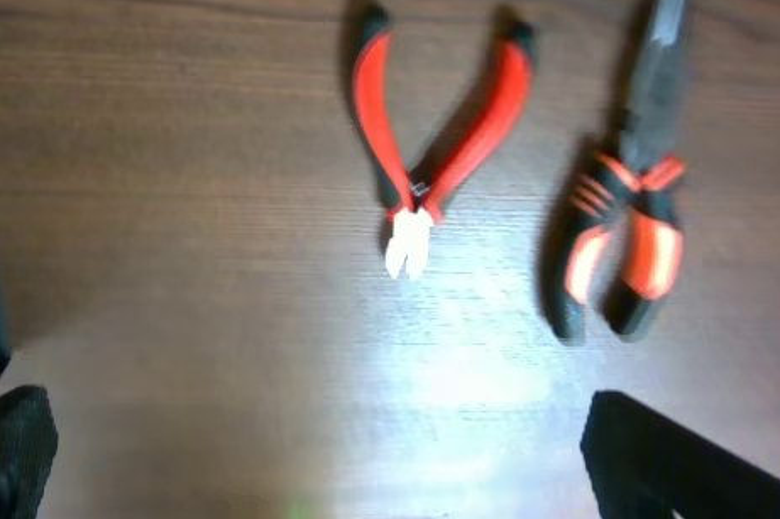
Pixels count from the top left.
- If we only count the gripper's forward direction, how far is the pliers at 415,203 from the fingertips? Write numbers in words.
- thirteen centimetres
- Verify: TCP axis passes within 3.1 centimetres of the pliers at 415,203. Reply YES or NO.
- NO
